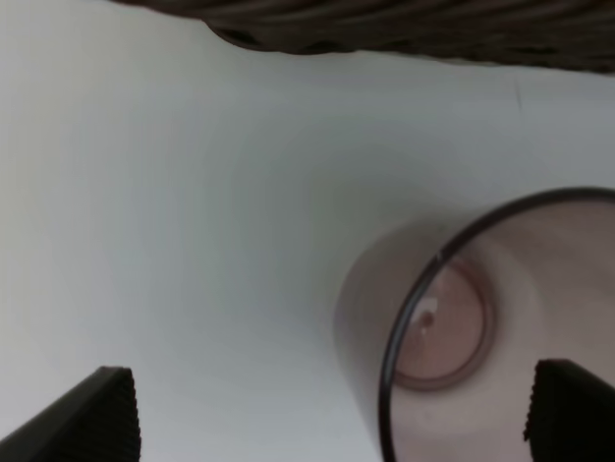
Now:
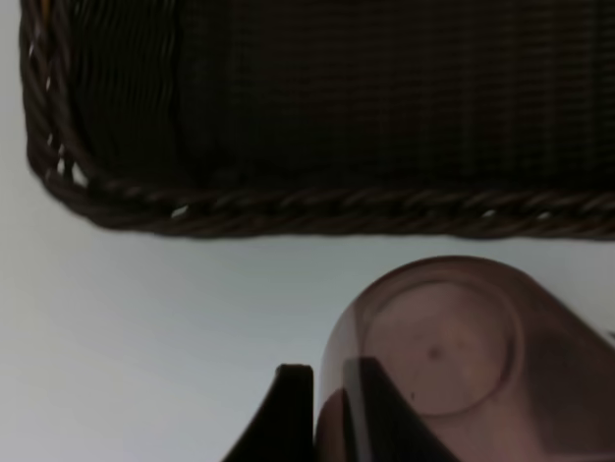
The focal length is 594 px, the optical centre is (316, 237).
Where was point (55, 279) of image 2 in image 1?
[19, 184]
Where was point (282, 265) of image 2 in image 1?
[351, 173]
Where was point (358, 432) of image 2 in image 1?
on the gripper
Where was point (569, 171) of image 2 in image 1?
out of view
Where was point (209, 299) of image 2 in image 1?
[245, 220]
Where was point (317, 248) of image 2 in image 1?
[403, 148]
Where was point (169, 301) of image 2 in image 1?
[187, 221]
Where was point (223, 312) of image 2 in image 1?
[265, 239]
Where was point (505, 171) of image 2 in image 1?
out of view
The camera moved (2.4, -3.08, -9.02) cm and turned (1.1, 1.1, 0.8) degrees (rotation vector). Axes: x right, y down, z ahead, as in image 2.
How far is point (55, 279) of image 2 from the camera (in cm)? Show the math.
In image 1: (19, 184)
Lens distortion: small
With the camera's turn undone = (19, 184) rotated by (-1.1, -1.1, -0.8) degrees = (4, 199)
Shift in y = 199 - 279 = -80 px
Pixels from centre = 199 - 237 = -38 px
Depth = (focal length * move down - pixels from centre * move ahead) / shift = (594 * (-3.08) - (-38) * (-9.02)) / (-80) = (-1829.52 - 342.76) / (-80) = -2172.28 / (-80) = 27.2 cm
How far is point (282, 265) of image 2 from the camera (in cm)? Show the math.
In image 1: (351, 173)
Lens distortion: small
With the camera's turn undone = (351, 173) rotated by (-1.1, -1.1, -0.8) degrees = (339, 184)
Shift in y = 184 - 265 = -81 px
Pixels from centre = 184 - 237 = -53 px
Depth = (focal length * move down - pixels from centre * move ahead) / shift = (594 * (-3.08) - (-53) * (-9.02)) / (-81) = (-1829.52 - 478.06) / (-81) = -2307.58 / (-81) = 28.5 cm
